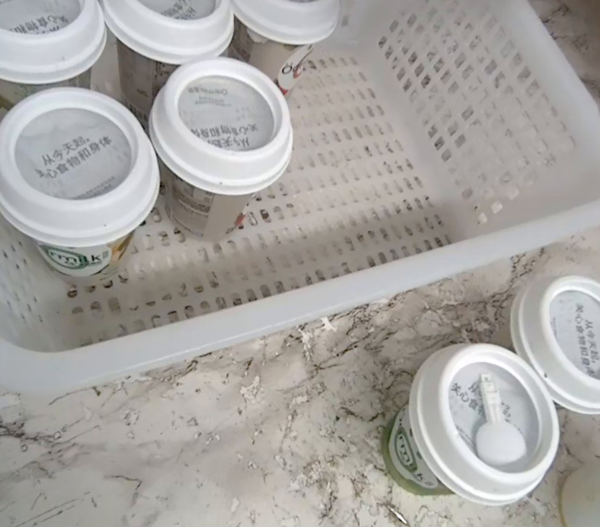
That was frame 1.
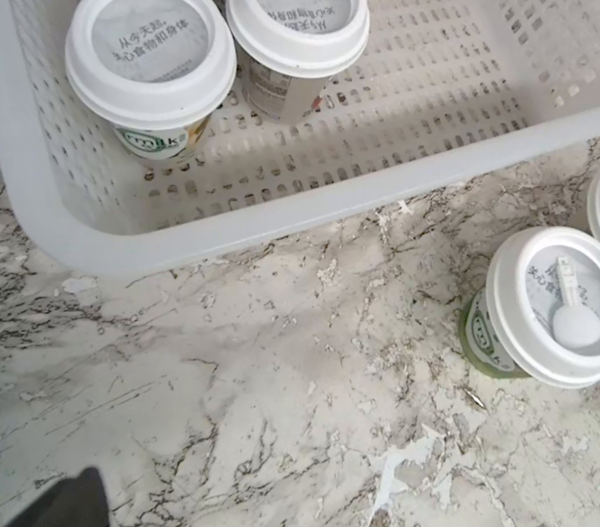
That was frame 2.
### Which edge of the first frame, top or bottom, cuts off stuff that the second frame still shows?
bottom

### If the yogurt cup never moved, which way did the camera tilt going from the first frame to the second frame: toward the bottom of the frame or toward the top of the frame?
toward the bottom of the frame

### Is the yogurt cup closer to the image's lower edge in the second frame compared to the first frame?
no

